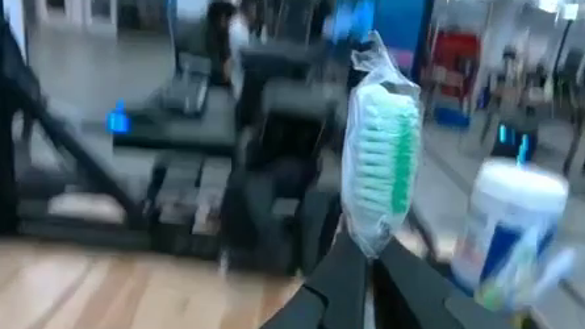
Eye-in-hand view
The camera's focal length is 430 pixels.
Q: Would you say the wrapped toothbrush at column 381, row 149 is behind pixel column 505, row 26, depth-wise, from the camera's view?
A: nope
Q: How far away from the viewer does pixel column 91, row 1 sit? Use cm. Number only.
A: 387.9
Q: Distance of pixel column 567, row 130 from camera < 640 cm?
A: yep
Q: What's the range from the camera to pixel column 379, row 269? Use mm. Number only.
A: 84
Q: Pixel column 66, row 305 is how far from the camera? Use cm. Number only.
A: 49.9
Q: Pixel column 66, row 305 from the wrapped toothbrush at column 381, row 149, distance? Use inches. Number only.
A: 20.4
